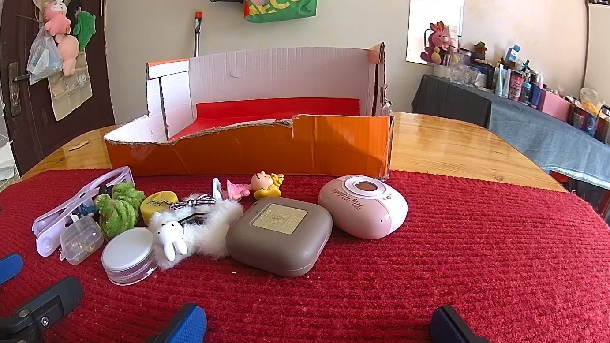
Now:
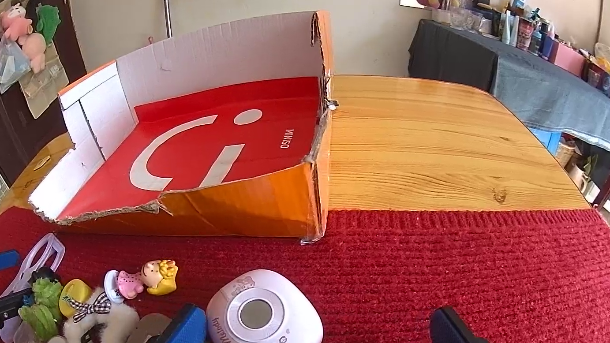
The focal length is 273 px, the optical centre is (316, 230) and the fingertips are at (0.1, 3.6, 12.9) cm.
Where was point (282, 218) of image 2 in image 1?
[368, 154]
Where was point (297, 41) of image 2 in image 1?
[348, 69]
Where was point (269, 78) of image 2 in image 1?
[321, 96]
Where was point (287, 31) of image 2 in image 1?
[341, 61]
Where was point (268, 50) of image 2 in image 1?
[323, 74]
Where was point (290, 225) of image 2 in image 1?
[370, 162]
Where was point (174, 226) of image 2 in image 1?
[280, 155]
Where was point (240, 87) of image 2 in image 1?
[296, 100]
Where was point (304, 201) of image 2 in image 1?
[383, 143]
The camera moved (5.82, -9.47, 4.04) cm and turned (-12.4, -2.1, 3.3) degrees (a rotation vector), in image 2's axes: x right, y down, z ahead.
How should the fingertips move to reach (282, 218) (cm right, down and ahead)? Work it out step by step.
Match in image 1: (368, 154)
Lens distortion: small
Without the rotation = (368, 154) rotated by (12.4, 2.1, -3.3) degrees = (377, 81)
Disparity in y = 81 - 218 = -137 px
Pixels from centre = 81 - 230 = -149 px
Depth = (focal length · move down - pixels from centre · move ahead) / disparity = (273 · (-9.47) - (-149) · 4.04) / (-137) = (-2585.31 - (-601.96)) / (-137) = -1983.35 / (-137) = 14.5 cm
Right of the camera = (x - centre x) · depth / focal length = (282 - 316) · 14.5 / 273 = -1.8 cm
Down from the camera = (y - centre y) · depth / focal length = (218 - 230) · 14.5 / 273 = -0.6 cm
From the fingertips = (right, down, depth) - fingertips = (-1.8, -0.6, 14.5) - (0.1, 3.6, 12.9) = (-1.9, -4.2, 1.6) cm
Would closing now pinch that exact spot? no
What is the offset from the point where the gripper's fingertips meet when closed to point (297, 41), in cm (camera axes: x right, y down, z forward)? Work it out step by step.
Match in image 1: (348, 69)
Lens distortion: noticeable, but triangulation still works here
Without the rotation = (348, 69) rotated by (12.4, 2.1, -3.3) degrees = (352, -27)
Disparity in y = -27 - 41 = -68 px
Pixels from centre = -27 - 230 = -257 px
Depth = (focal length · move down - pixels from centre · move ahead) / disparity = (273 · (-9.47) - (-257) · 4.04) / (-68) = (-2585.31 - (-1038.28)) / (-68) = -1547.03 / (-68) = 22.8 cm
Right of the camera ≈ -2.0 cm
Down from the camera ≈ -19.2 cm
From the fingertips = (right, down, depth) - fingertips = (-2.0, -19.2, 22.8) - (0.1, 3.6, 12.9) = (-2.1, -22.8, 9.9) cm
Would closing now pinch that exact spot? no
